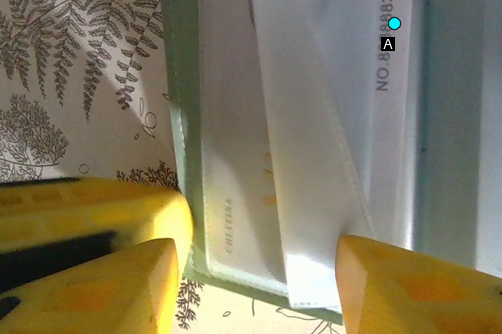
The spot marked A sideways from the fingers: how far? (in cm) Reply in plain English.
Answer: 3.4 cm to the right, roughly.
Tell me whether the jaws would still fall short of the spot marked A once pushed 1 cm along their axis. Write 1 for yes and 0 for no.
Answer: 1
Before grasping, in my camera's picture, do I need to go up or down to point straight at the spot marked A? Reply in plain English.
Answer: Up, in the image.
